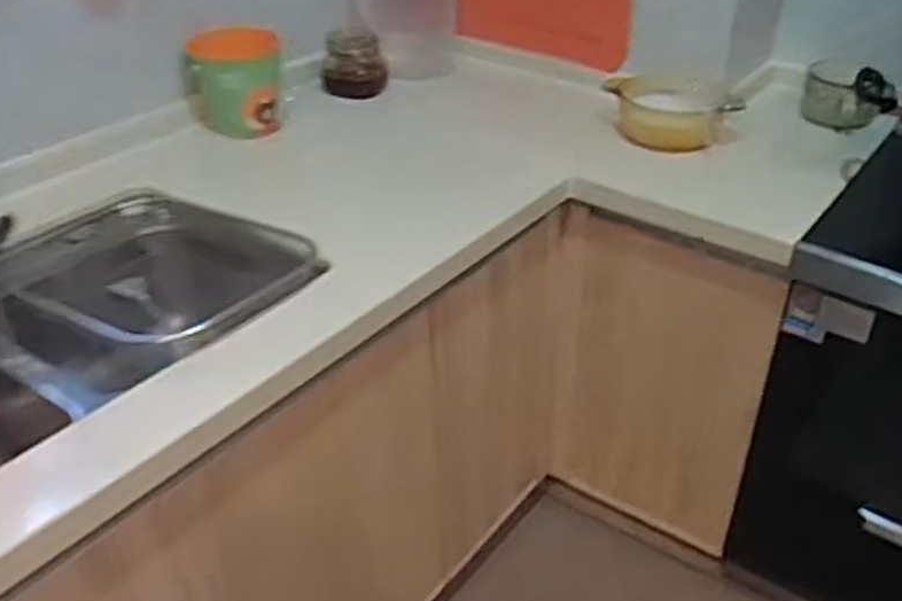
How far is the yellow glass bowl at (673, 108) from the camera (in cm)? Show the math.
Endpoints: (617, 105), (745, 108)
Actual size ≈ 22.0 cm
Size in the image = √((745 − 617)² + (108 − 105)²) = 128 px
Focal length ≈ 870 px
Distance = focal length × actual size / size in the image = 870 × 22.0 / 128 = 149.5 cm
